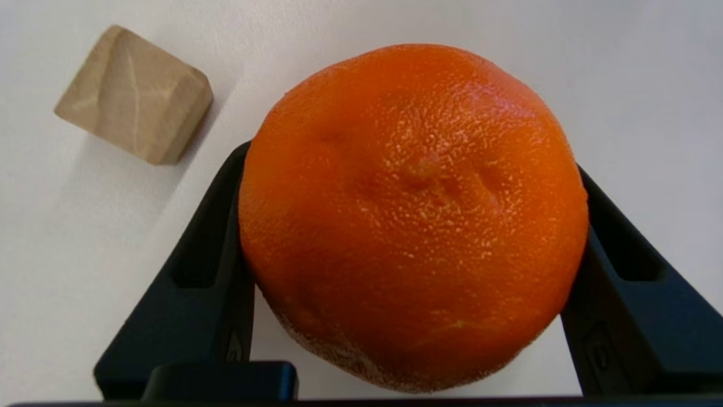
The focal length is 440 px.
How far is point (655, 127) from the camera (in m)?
0.173
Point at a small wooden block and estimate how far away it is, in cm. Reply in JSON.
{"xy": [134, 95], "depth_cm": 9.9}
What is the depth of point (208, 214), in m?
0.091
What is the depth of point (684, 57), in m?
0.177
